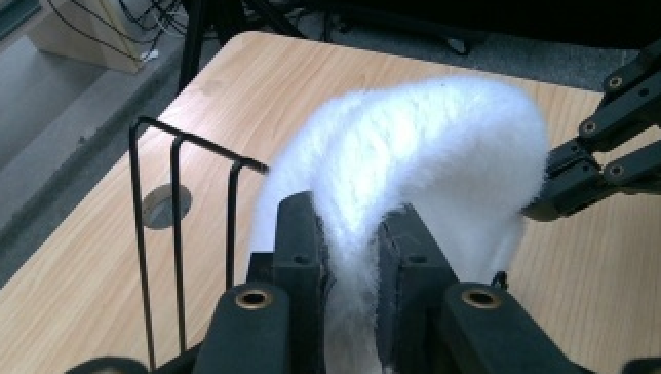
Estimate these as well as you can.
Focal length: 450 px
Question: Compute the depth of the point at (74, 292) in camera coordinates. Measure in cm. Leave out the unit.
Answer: 34.2

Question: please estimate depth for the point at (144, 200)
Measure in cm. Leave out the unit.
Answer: 39.3

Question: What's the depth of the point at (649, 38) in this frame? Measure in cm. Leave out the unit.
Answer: 110.0

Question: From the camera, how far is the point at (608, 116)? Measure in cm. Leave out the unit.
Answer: 21.3

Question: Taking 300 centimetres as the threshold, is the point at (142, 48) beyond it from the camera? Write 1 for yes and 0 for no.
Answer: 0

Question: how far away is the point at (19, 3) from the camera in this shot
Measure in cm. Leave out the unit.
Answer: 114.6

